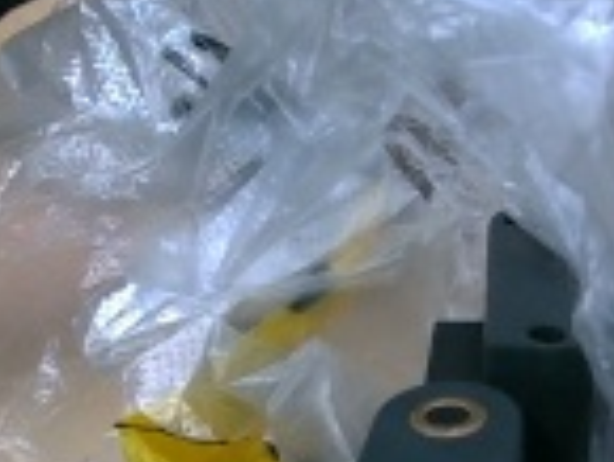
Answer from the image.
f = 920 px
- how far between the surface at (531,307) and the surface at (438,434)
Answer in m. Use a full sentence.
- Measured in 3D, the distance from the surface at (531,307) to the surface at (438,434) is 0.018 meters.
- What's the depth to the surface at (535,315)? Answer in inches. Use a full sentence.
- The range from the camera to the surface at (535,315) is 3.2 inches.
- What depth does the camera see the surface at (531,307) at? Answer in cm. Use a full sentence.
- The surface at (531,307) is at a depth of 8.2 centimeters.
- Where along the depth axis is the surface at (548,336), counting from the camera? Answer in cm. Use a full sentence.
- The surface at (548,336) is at a depth of 8.0 centimeters.
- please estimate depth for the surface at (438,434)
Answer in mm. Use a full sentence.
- The range from the camera to the surface at (438,434) is 70 millimeters.
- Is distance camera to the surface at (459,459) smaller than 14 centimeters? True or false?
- True
